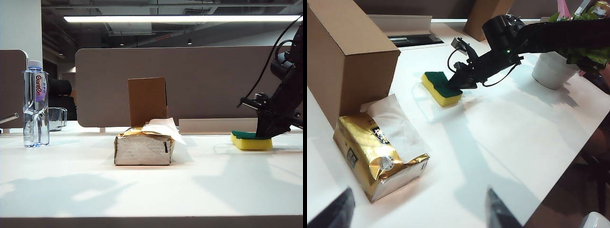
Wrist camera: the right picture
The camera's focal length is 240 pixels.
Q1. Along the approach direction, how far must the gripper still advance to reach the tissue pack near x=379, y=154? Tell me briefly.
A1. 8.5 in along the approach axis.

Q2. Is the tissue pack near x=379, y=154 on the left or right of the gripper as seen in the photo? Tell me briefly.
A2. Looks like left.

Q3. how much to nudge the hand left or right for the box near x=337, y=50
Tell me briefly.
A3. Roughly 5.7 in to the left for the box near x=337, y=50.

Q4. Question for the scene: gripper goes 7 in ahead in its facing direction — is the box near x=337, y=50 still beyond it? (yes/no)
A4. yes

